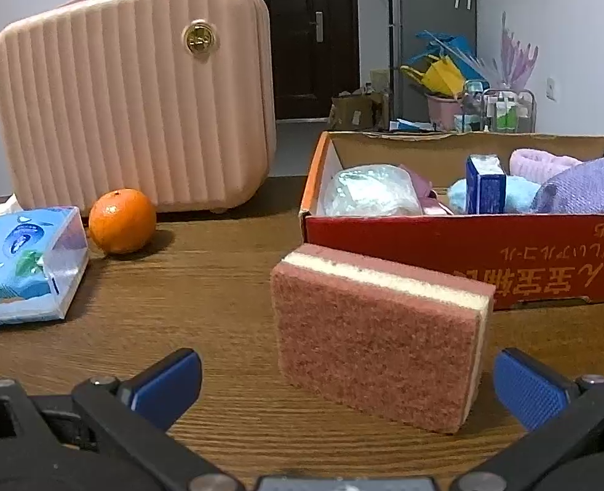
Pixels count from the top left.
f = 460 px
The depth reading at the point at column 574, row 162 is 39 cm.
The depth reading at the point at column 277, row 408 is 22 cm.
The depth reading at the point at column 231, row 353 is 27 cm.
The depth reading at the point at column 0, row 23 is 231 cm.
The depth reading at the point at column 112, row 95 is 40 cm.
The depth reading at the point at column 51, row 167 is 43 cm.
